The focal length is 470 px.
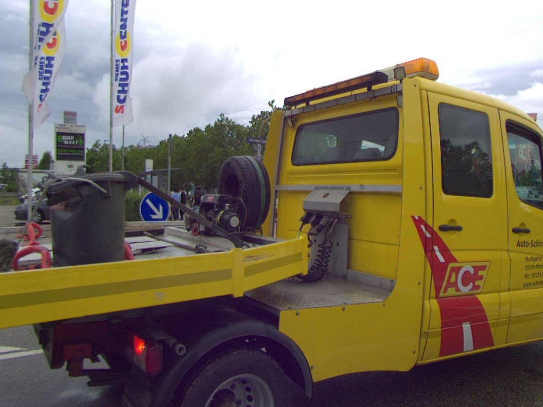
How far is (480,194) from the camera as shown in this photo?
3.56m

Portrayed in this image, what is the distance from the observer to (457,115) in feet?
11.0

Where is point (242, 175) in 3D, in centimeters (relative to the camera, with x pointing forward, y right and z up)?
(340, -21, 20)

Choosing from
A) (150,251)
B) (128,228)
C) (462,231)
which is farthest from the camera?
(128,228)

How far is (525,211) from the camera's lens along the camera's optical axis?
385 cm

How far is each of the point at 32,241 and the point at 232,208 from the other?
1378mm

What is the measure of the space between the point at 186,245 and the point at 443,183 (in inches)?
73.1

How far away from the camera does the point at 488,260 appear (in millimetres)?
3532

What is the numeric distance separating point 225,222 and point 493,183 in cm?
209

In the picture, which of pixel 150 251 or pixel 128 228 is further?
pixel 128 228

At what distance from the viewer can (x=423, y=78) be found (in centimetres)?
349

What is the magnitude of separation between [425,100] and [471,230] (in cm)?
99

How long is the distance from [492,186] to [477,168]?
0.60 ft

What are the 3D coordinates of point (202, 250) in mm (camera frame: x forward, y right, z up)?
(3029, -449, -296)

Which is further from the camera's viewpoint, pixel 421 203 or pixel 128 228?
pixel 128 228

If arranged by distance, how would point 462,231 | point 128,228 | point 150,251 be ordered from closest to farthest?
1. point 150,251
2. point 462,231
3. point 128,228

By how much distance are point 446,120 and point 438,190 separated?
1.55 ft

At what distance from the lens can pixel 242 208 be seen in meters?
3.36

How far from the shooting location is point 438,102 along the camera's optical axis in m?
3.25

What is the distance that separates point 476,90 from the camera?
3668 millimetres

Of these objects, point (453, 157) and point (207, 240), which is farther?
point (453, 157)

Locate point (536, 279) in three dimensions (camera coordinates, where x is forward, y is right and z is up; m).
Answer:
(3.99, 2.26, -0.63)

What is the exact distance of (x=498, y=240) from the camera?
361 cm
